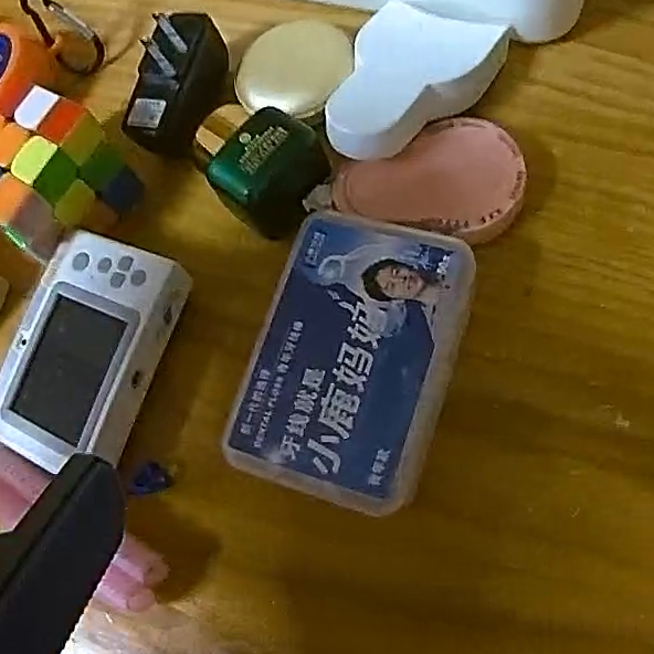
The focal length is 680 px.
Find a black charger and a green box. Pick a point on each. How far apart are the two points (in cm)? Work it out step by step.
Black charger: at (173, 82), depth: about 29.0 cm
Green box: at (269, 164), depth: about 26.6 cm
Gap in the image plane: about 6.6 cm
Depth gap = 29.0 - 26.6 = 2.4 cm
Total distance = sqrt(gap in the image plane^2 + depth gap^2) = sqrt(6.6^2 + 2.4^2) = 7.0 cm
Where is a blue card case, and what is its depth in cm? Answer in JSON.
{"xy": [354, 357], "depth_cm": 24.0}
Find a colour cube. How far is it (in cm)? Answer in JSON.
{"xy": [40, 168], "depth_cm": 25.0}
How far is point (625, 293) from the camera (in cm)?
26.8
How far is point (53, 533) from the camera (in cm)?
8.2
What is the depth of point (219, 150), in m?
0.271
